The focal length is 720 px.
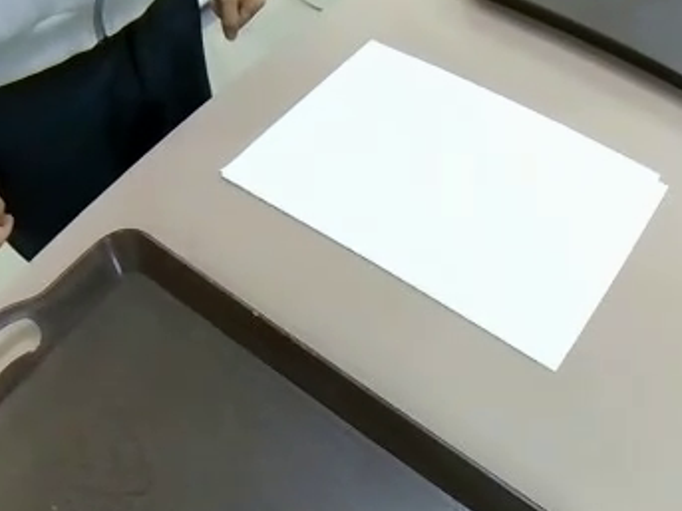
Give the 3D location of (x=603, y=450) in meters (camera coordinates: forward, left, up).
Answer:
(0.436, -0.172, -0.125)

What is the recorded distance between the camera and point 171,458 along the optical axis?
438 mm

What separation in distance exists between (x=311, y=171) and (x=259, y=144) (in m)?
0.055

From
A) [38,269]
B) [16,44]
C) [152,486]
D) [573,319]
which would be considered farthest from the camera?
[16,44]

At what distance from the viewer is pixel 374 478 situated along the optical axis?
0.427m

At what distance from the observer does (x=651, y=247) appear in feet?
1.732

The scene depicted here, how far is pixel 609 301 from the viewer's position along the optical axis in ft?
1.643

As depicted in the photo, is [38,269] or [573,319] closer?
[573,319]

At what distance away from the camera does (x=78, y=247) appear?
542 mm

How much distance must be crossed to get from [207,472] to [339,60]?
398 millimetres

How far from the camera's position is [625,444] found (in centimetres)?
43.7

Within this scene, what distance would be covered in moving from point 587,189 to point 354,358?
0.792ft

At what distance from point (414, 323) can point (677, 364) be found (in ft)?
0.630

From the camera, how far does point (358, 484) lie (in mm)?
425

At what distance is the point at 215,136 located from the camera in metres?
0.606

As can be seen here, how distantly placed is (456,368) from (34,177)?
0.535 m

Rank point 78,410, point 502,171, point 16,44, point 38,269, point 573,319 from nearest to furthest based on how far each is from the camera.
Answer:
point 78,410, point 573,319, point 38,269, point 502,171, point 16,44

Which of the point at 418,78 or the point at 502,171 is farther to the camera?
the point at 418,78

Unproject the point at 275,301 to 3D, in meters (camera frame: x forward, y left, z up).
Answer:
(0.510, 0.047, -0.032)

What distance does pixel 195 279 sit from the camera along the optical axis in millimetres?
492

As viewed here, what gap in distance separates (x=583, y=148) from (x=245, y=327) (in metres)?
0.324

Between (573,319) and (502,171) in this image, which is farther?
(502,171)

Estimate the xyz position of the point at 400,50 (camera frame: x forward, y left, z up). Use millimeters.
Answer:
(664, -55, 195)
